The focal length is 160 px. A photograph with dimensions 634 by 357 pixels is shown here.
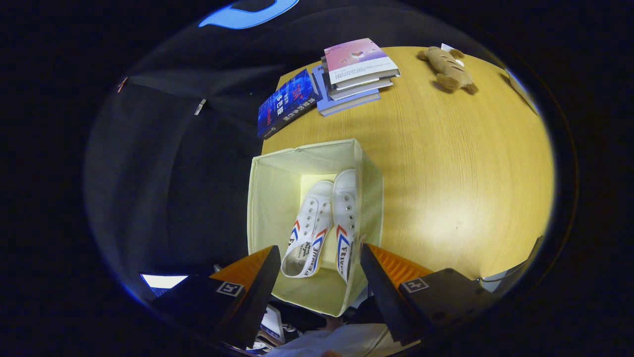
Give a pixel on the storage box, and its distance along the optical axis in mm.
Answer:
[270,198], 317 mm

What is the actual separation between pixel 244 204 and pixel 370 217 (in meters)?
0.851

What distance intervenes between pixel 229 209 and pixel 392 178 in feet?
2.766

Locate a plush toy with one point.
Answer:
(448, 69)

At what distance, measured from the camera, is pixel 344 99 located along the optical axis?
0.348 metres

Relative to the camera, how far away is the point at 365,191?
184mm

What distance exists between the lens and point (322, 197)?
334 mm

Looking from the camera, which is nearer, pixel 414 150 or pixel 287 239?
pixel 414 150

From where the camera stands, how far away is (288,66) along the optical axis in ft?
1.907

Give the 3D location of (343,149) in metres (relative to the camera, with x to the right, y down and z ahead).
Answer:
(0.027, -0.052, 0.202)

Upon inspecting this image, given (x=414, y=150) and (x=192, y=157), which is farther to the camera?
(x=192, y=157)

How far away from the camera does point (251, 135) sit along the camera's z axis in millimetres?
908

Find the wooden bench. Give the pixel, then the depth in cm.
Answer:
[446, 163], 24.9 cm

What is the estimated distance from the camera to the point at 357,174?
170mm

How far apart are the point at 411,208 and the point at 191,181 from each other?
916mm

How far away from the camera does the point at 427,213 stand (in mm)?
263

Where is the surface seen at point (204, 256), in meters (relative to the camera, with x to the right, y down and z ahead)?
(-0.648, 0.451, 0.638)

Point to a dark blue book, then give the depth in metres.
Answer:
[287, 101], 0.422 metres

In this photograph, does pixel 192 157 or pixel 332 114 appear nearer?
pixel 332 114

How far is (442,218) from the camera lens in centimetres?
24.3

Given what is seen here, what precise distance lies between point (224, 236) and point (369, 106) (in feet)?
3.164
